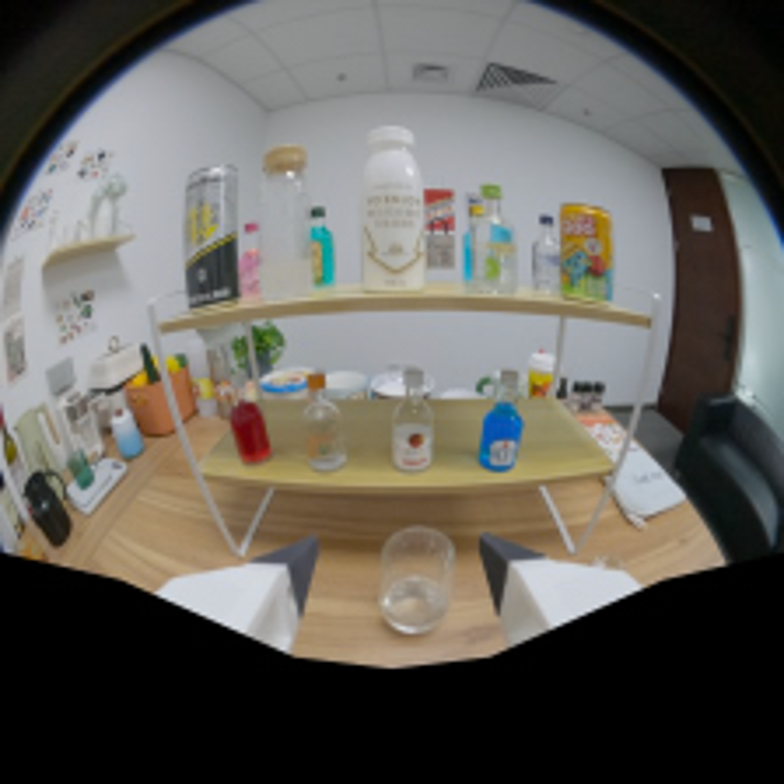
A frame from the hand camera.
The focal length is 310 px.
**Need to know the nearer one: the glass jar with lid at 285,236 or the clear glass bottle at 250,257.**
the glass jar with lid

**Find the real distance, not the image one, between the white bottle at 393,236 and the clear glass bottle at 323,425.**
17.4 cm

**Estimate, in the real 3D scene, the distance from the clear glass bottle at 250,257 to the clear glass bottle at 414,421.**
27.6 cm

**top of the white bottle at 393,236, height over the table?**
46.6 cm

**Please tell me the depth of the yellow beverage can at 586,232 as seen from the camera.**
19.3 cm

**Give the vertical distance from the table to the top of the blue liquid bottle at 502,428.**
25.2 cm

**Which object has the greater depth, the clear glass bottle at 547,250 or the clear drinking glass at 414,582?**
the clear glass bottle

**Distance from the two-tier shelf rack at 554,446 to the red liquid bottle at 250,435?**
34.0 cm

